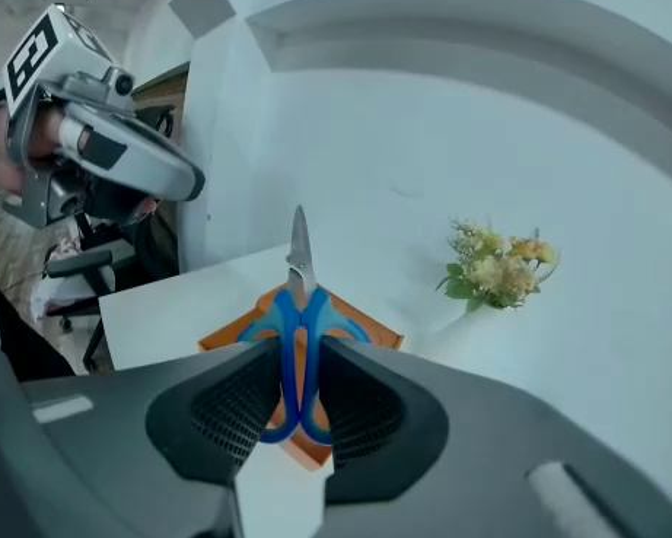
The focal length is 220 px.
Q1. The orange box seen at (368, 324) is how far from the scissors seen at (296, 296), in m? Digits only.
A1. 0.321

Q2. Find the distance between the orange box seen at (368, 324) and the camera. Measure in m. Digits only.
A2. 0.427

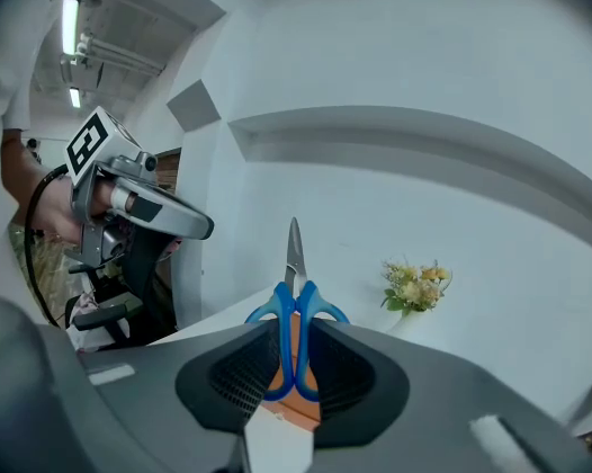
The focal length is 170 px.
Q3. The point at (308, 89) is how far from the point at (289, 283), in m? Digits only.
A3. 0.632

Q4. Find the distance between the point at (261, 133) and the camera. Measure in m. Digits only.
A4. 0.770

